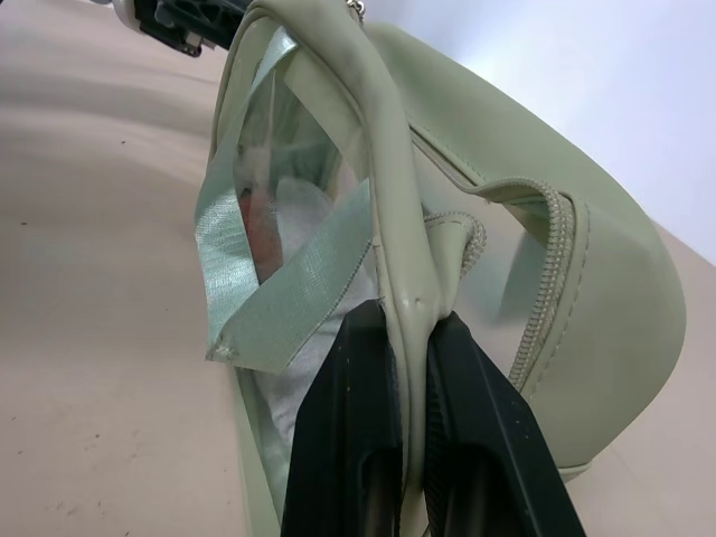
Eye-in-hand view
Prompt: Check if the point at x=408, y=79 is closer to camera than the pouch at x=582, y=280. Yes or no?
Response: No

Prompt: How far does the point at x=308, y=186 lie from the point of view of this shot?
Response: The camera is 20.9 cm from the point at x=308, y=186.

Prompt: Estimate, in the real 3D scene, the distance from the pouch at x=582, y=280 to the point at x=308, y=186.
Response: About 14.4 cm, straight-line.

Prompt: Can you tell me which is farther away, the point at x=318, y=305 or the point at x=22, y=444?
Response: My answer is the point at x=22, y=444.

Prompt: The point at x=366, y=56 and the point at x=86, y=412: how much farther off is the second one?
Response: 5.2 cm.

